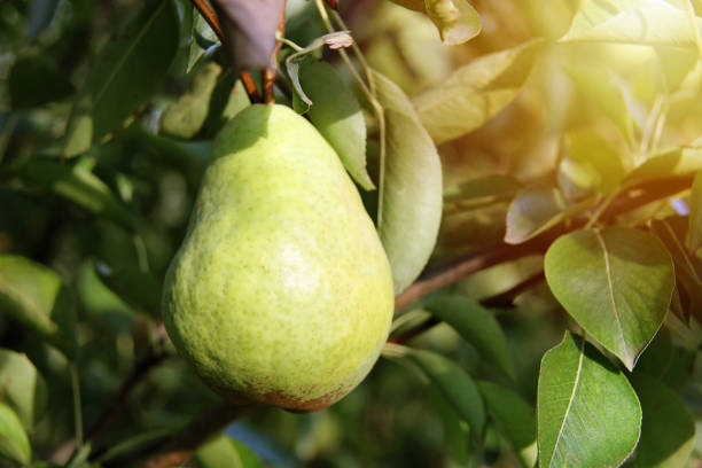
**Question:** Which has more distance from the camera: the green leaf at <406, 187> or the pear at <278, 270>?
**Answer:** green leaf

**Question:** Which has more distance from the camera: the spot at pixel <582, 166> or the spot at pixel <311, 375>?
**Answer:** spot at pixel <582, 166>

**Question:** Find the depth of the spot at pixel <257, 240>. Give it in centimeters.
**Answer:** 30.9

